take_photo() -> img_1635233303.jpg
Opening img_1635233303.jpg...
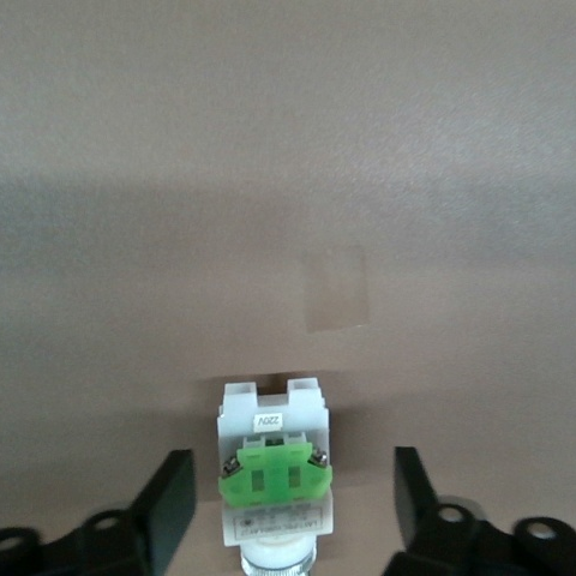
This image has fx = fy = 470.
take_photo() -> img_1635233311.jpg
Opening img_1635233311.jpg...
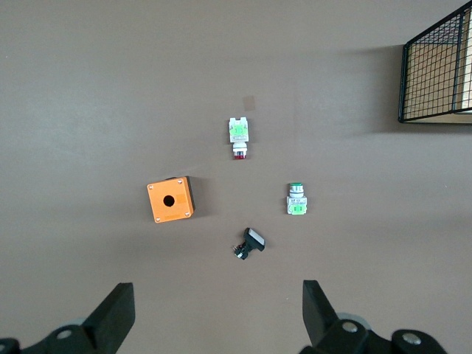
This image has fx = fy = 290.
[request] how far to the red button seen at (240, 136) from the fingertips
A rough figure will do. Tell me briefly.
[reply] Measured from the fingertips, the red button seen at (240, 136) is 0.43 metres away.
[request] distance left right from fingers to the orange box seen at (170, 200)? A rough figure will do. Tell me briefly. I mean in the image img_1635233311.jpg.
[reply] Taken left-right from the claw, the orange box seen at (170, 200) is located 0.12 metres left.
